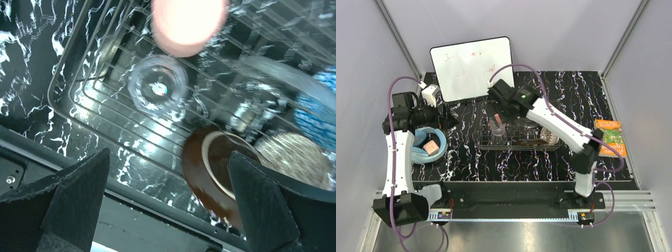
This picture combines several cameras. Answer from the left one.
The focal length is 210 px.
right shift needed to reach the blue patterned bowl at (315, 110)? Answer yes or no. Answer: Yes
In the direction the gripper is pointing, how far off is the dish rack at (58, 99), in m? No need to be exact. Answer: 0.18 meters
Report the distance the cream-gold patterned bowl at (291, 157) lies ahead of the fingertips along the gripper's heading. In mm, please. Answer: 99 millimeters
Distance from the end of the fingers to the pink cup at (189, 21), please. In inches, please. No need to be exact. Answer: 5 inches
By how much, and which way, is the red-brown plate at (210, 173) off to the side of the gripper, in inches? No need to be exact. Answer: Right 2 inches
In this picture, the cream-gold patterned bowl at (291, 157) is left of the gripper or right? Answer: Right
